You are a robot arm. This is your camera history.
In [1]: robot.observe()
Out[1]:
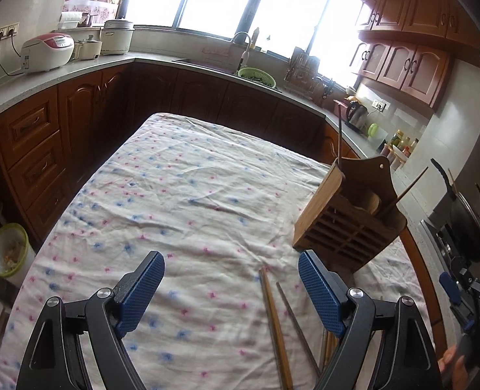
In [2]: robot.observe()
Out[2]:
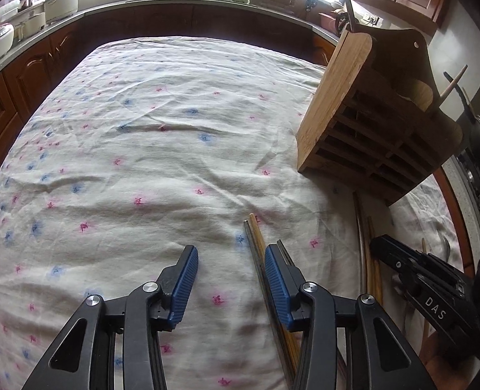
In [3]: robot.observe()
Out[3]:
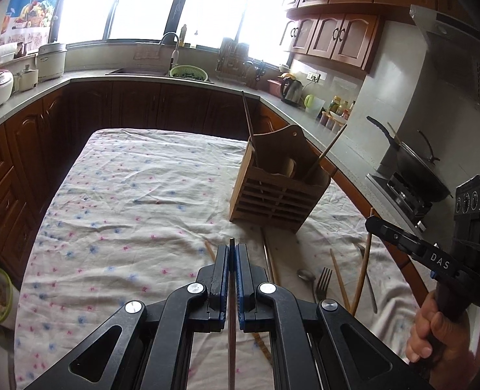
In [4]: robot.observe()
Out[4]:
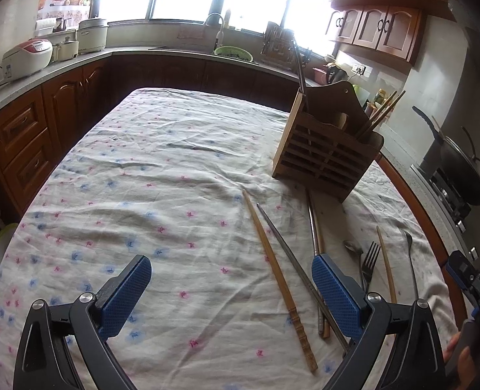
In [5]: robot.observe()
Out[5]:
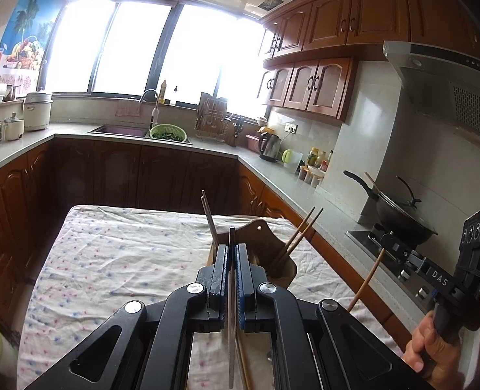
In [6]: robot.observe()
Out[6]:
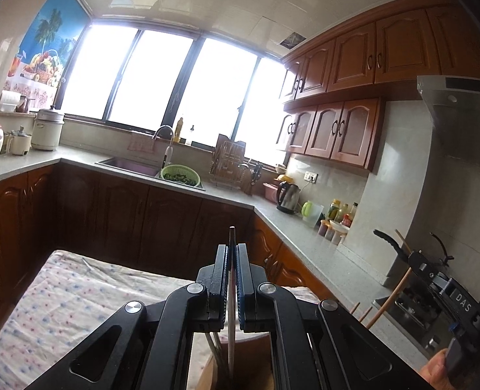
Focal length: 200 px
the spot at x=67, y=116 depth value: 135.6 cm
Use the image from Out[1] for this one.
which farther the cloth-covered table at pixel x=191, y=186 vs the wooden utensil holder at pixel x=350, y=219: The cloth-covered table
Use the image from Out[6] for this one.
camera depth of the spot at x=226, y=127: 195.0 cm
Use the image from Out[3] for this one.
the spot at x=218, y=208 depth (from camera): 38.0 cm
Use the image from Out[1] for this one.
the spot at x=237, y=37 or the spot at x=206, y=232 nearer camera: The spot at x=206, y=232
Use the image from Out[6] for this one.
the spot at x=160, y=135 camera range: 163.4 cm
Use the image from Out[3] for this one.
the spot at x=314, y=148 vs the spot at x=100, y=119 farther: The spot at x=100, y=119
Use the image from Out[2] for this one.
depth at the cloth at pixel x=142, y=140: 16.0 cm
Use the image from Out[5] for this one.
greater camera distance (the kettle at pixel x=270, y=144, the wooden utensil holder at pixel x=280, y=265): The kettle
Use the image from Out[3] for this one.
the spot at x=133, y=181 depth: 36.2 cm
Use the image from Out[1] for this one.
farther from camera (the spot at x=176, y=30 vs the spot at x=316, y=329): The spot at x=176, y=30
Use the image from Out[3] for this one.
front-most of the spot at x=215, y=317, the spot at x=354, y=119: The spot at x=215, y=317
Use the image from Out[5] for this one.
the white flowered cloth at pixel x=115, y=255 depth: 37.7 cm
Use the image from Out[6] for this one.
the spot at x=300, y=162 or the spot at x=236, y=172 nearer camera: The spot at x=236, y=172
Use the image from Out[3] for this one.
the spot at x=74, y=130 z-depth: 107.3 cm
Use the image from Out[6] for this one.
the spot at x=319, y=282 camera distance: 66.9 cm
